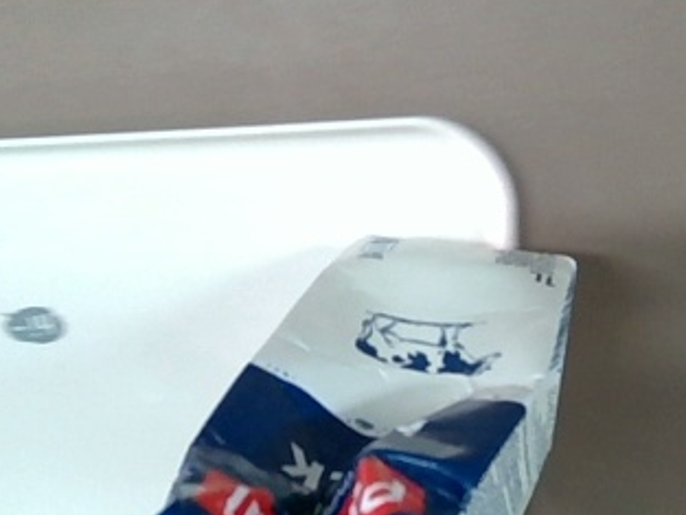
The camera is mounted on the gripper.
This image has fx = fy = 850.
**Question:** How far back from the lens is the point at 393,180, in m?
**Answer:** 0.31 m

**Question:** what depth is the point at 408,296 at
Use m.
**Answer:** 0.23 m

**Question:** How far does the point at 660,266 sit from the point at 408,296, in m?
**Answer:** 0.12 m

**Question:** Measure the straight-line distance from the point at 323,229 to the point at 393,180. Use m.
**Answer:** 0.03 m

**Question:** Tell me the distance from the viewpoint to the point at 660,266. Use m.
**Answer:** 0.30 m

